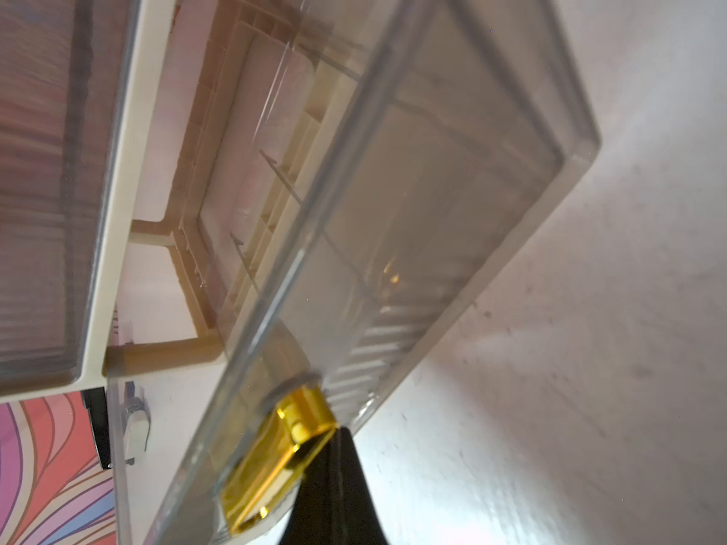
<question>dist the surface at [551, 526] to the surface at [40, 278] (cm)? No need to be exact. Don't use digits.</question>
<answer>Twenty-one centimetres</answer>
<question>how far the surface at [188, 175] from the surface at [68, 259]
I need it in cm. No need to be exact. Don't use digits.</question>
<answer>Fourteen centimetres</answer>
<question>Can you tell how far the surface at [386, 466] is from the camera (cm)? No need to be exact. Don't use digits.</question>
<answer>Thirteen centimetres</answer>
